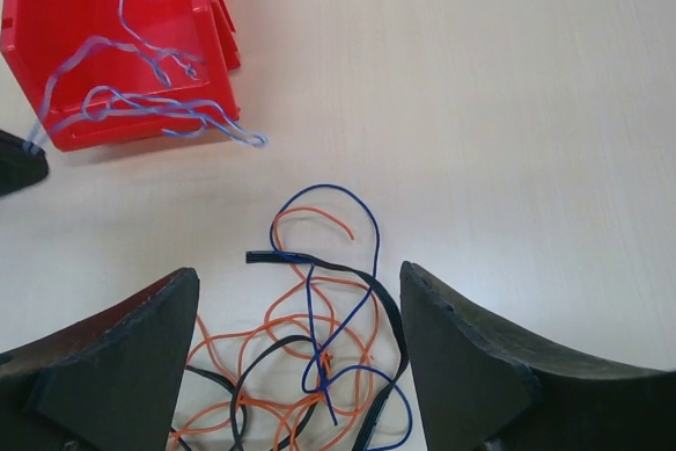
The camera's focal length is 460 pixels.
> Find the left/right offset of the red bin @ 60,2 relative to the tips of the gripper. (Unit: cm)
left by 16.4 cm
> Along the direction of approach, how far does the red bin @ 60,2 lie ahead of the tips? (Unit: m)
0.227 m
